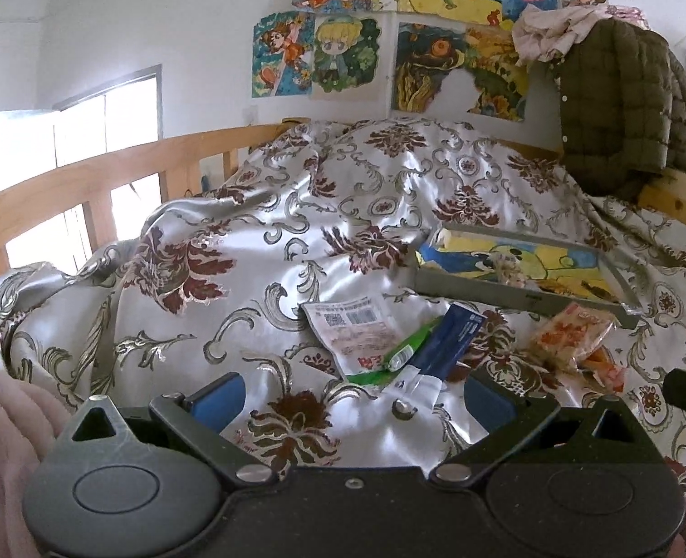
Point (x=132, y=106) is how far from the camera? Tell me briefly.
Point (x=132, y=106) sits 126.1 centimeters from the camera.

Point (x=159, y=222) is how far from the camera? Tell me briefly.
Point (x=159, y=222) sits 40.2 centimeters from the camera.

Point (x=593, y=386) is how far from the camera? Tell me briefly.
Point (x=593, y=386) sits 26.7 centimeters from the camera.

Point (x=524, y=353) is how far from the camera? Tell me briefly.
Point (x=524, y=353) sits 34.1 centimeters from the camera.

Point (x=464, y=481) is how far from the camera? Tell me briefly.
Point (x=464, y=481) sits 5.3 centimeters from the camera.

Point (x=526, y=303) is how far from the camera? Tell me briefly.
Point (x=526, y=303) sits 40.3 centimeters from the camera.

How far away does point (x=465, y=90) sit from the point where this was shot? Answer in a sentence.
From the look of it, point (x=465, y=90) is 107.8 centimeters from the camera.

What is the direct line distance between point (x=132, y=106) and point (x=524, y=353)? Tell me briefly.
As the crow flies, point (x=132, y=106) to point (x=524, y=353) is 179.9 centimeters.

